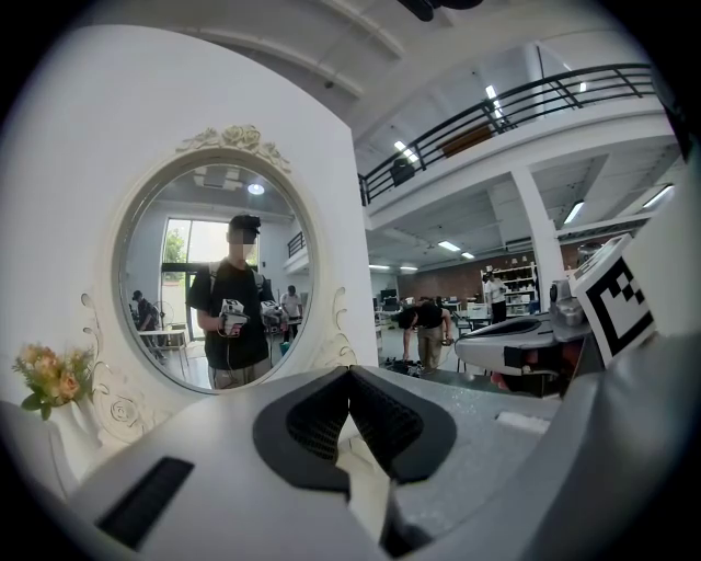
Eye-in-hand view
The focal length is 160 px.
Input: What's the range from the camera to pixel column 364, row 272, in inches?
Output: 23.3 inches or so.
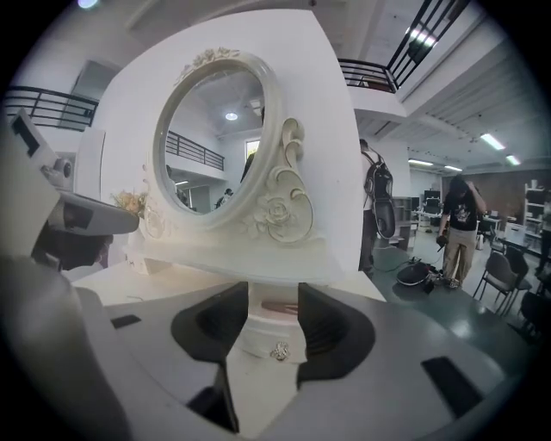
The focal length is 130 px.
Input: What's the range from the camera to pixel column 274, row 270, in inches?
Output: 8.8 inches or so.
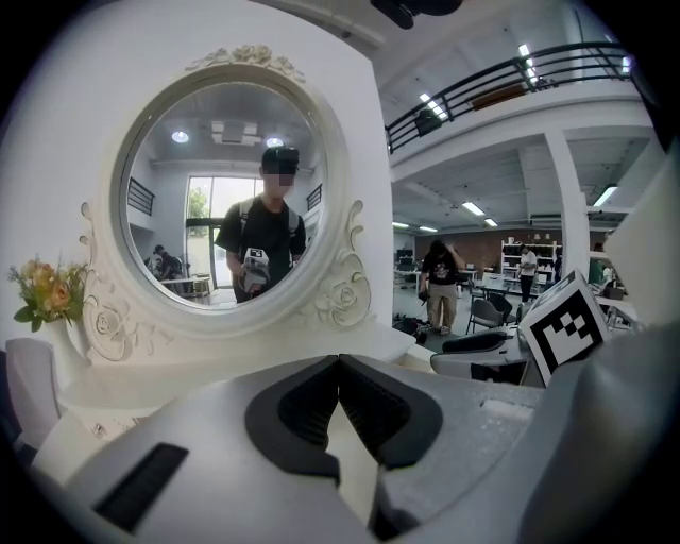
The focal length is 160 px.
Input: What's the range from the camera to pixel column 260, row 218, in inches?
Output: 11.3 inches or so.
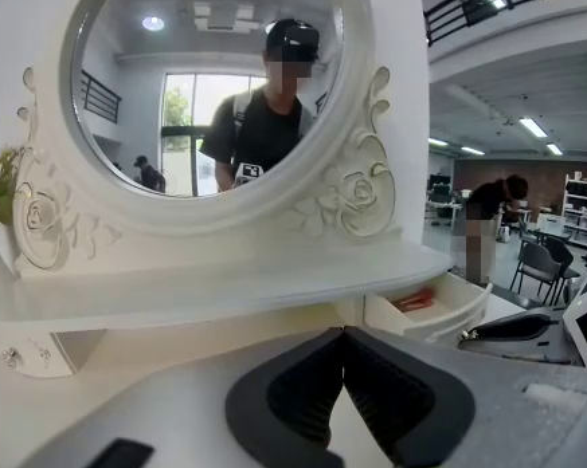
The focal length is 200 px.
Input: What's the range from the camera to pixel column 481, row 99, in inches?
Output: 75.8 inches or so.
